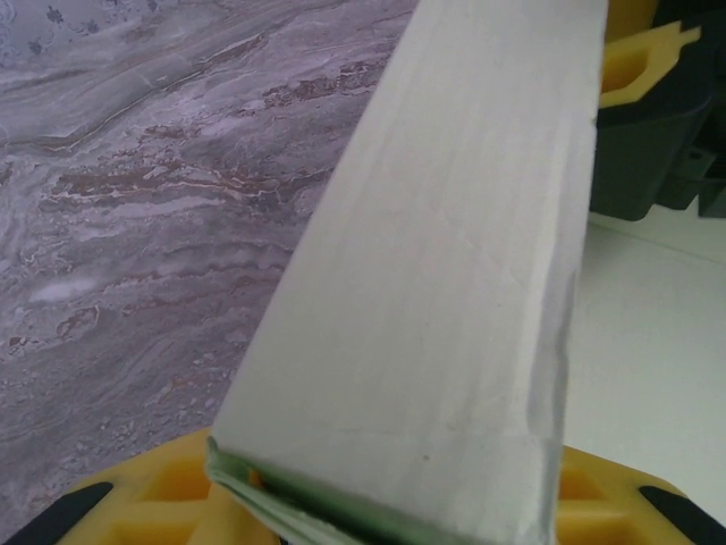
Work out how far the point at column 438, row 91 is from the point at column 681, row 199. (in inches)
4.2 inches

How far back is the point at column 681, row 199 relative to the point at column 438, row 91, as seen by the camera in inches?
2.5 inches

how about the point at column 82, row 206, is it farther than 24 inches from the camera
no

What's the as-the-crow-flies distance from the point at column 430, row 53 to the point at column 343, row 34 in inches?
14.7 inches

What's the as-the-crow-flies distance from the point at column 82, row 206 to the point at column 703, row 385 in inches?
14.3 inches

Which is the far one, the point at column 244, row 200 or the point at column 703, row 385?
the point at column 244, row 200

